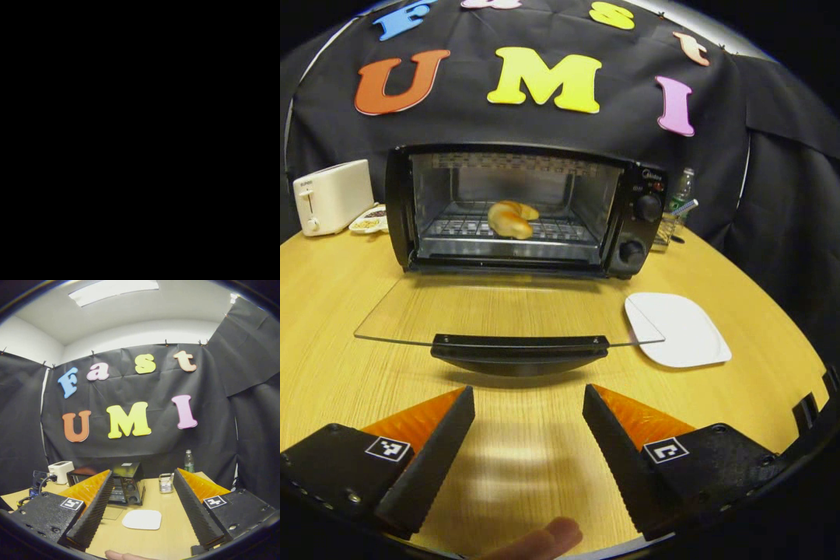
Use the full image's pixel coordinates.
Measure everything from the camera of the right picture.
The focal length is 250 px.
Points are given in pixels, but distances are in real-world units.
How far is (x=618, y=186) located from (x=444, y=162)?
19.7 cm

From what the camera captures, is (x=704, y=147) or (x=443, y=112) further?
(x=704, y=147)

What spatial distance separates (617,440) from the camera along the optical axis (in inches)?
3.36

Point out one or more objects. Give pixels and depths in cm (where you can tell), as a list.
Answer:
- clear glass door (506, 311)
- small wire holder (666, 227)
- small patterned dish (369, 222): 37.4 cm
- clear bottle (681, 190)
- light wood-grain tabletop (289, 342)
- white toaster (333, 195): 30.4 cm

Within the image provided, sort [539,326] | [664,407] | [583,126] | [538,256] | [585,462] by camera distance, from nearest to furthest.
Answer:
1. [585,462]
2. [664,407]
3. [539,326]
4. [538,256]
5. [583,126]

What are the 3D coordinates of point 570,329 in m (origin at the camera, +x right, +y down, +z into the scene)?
(0.012, 0.060, 0.261)

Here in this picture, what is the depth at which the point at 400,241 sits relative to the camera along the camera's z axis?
25.6cm

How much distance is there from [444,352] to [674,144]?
0.917 m

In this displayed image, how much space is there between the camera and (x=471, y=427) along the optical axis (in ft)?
0.484

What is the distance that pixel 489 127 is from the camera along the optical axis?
0.553m

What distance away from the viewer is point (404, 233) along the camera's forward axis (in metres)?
0.251

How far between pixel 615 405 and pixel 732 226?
108.4 cm

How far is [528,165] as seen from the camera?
234mm

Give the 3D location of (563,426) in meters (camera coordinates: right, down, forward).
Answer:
(0.006, 0.130, 0.164)

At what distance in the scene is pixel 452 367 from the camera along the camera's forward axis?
19.2 centimetres

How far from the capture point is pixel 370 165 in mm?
504

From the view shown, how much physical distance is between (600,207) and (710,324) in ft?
0.765

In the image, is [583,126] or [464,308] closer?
[464,308]
